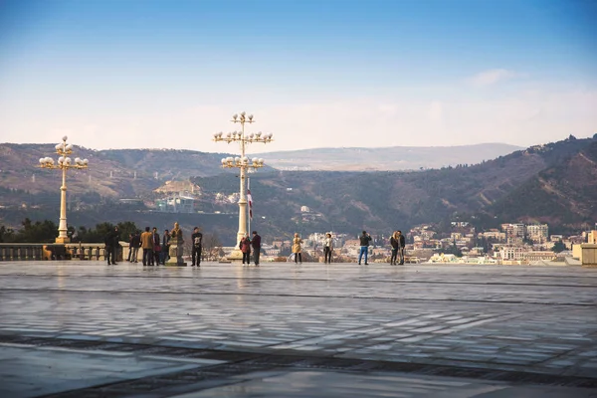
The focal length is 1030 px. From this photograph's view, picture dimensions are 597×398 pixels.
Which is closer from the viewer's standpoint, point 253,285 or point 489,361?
point 489,361

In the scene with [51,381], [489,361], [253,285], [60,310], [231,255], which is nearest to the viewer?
[51,381]

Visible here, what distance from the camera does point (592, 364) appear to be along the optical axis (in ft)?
30.1

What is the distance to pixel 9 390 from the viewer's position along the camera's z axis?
7.49m

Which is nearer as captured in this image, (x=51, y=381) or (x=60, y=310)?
(x=51, y=381)

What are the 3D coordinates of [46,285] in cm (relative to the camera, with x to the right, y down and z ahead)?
(-578, 197, 2366)

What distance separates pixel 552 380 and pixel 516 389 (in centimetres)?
65

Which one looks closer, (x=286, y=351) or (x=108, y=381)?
(x=108, y=381)

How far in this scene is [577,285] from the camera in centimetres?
2388

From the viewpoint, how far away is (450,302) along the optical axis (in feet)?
56.5

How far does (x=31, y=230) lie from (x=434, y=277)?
48569mm

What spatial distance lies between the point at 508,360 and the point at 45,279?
64.7 feet

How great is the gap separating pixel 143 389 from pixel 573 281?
20.3m

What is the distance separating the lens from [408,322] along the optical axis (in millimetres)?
13258

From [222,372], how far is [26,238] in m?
63.9

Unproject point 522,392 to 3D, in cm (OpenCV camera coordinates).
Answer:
(165, 142, 760)

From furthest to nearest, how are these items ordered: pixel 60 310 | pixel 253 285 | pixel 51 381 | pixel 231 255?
1. pixel 231 255
2. pixel 253 285
3. pixel 60 310
4. pixel 51 381

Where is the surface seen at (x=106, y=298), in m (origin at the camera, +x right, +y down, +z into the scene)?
(-3.47, 1.79, 18.70)

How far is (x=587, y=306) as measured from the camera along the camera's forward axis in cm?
1631

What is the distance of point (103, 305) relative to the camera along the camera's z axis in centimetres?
1647

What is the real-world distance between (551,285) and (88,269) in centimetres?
1828

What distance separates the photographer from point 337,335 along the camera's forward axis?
11594 millimetres

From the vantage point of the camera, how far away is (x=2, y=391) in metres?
7.44
